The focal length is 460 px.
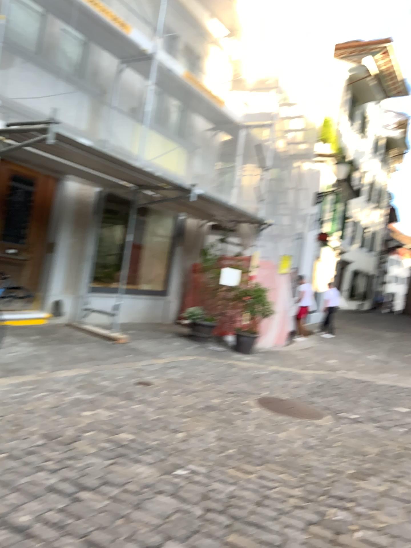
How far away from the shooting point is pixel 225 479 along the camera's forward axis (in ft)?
9.43

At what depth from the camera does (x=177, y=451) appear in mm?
3203

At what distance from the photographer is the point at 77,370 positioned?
4.90m

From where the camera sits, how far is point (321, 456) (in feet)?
11.3

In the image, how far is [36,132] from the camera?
4.45 meters

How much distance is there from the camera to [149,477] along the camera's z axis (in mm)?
2766

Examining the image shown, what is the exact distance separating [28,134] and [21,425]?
2687 millimetres

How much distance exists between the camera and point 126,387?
4.56 metres

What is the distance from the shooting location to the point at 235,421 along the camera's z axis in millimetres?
4000

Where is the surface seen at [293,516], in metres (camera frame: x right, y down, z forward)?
(0.49, 1.38, 2.55)

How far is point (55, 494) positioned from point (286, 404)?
9.18ft

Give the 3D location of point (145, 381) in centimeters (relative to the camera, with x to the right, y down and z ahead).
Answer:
(-63, 121, 490)

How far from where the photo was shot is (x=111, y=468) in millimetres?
2805

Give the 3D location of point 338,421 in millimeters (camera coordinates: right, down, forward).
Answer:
(1258, 1448, 4305)

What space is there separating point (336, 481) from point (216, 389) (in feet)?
6.78
